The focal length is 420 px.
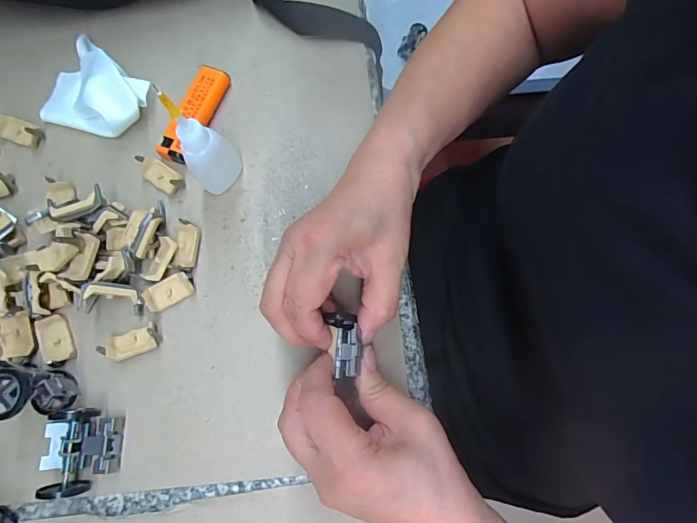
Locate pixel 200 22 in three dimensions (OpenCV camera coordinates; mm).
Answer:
(-126, -202, 353)

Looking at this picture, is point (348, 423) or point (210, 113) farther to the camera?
point (210, 113)

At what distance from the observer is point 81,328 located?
0.286 metres

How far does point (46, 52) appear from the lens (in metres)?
0.348

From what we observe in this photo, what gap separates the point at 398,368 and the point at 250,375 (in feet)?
0.326

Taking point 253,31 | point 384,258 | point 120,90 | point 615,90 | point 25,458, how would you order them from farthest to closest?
point 253,31 → point 120,90 → point 25,458 → point 384,258 → point 615,90

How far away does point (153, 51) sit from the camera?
35.1 cm

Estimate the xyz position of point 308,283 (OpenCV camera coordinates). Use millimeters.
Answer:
(-21, 11, 216)

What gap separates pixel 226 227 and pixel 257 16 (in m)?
0.187

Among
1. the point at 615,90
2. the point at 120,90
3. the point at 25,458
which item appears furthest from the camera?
the point at 120,90

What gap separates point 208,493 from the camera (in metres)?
0.260

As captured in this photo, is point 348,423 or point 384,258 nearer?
point 348,423

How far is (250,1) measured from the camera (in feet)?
1.161

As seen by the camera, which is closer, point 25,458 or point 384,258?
point 384,258

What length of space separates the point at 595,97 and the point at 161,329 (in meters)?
0.286

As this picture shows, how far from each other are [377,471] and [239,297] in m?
0.150

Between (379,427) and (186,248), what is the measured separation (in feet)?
0.579

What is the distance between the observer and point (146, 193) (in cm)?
31.4

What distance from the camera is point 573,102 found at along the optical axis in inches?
8.06

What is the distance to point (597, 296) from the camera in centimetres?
18.3

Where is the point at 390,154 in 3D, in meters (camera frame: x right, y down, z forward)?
(0.026, -0.065, 0.252)

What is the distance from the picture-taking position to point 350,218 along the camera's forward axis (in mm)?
221

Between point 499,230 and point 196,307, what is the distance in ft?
0.698
